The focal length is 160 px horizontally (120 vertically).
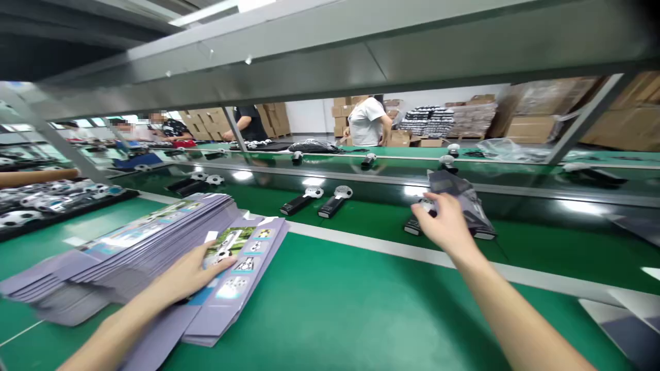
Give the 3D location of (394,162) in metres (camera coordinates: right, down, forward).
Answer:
(0.450, -0.204, 1.209)

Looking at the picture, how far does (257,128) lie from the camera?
1.970m

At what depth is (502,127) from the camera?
16.357ft

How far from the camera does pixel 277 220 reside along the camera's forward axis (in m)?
0.429

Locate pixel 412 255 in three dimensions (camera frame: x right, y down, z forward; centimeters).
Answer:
(15.6, 19.5, 32.2)

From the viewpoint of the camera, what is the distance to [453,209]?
10.50 inches

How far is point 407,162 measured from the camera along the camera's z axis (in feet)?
3.591

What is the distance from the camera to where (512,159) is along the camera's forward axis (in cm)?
92.0

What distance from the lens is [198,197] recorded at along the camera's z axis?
0.453 m

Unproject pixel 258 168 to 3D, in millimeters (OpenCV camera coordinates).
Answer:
(-715, -177, 1493)

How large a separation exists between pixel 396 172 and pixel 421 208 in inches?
45.39

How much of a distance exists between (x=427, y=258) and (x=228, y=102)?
167.3 centimetres

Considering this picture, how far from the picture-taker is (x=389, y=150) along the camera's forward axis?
1444 millimetres

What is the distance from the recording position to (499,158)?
0.945 metres
